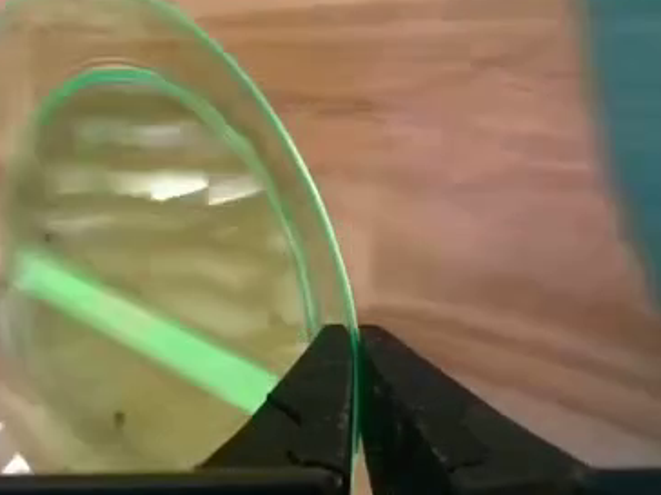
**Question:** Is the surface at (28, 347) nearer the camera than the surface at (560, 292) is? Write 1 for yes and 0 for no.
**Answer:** 0

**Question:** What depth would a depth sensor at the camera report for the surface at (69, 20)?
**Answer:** 15.2 centimeters.

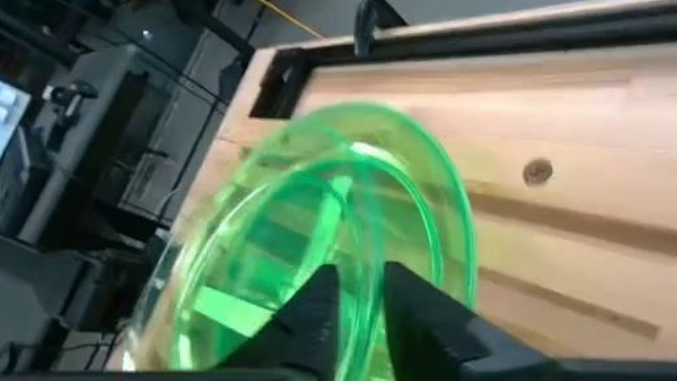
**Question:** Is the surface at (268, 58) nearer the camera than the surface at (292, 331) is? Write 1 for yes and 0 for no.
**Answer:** 0

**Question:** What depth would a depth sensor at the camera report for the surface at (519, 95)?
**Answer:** 35.9 centimeters.

